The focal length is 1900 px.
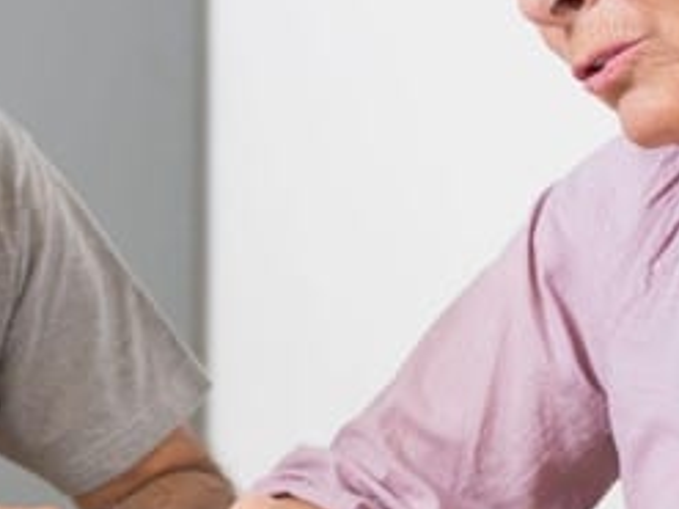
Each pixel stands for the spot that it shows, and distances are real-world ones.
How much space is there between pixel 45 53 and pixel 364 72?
0.51 meters

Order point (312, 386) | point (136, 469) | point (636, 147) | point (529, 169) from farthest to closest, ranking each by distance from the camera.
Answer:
point (312, 386) → point (529, 169) → point (136, 469) → point (636, 147)

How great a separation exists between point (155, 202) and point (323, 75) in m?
0.37

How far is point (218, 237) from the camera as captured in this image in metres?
2.79

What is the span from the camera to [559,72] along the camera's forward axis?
2.10 m

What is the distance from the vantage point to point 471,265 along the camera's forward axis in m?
2.25

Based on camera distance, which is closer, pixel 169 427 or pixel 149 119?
pixel 169 427

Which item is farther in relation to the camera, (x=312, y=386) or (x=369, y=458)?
(x=312, y=386)

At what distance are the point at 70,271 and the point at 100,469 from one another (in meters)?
0.17

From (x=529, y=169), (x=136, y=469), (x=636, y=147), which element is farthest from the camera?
(x=529, y=169)

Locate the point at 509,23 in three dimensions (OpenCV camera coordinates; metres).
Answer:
(0.19, -0.26, 2.19)

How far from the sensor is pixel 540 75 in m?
2.13

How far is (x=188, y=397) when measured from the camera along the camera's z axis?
1.62 metres

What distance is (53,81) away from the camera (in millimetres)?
2714

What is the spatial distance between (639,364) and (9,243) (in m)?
0.59

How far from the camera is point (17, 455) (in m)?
1.61

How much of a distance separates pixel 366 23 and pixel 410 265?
0.33 m

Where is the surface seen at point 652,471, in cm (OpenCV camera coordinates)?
(20, 14, 122)

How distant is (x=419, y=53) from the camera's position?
235cm

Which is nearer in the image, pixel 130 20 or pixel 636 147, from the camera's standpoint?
pixel 636 147

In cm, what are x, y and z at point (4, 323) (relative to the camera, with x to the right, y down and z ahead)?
(-28, 6, 157)

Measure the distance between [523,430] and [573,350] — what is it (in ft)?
0.21

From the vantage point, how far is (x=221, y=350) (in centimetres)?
275
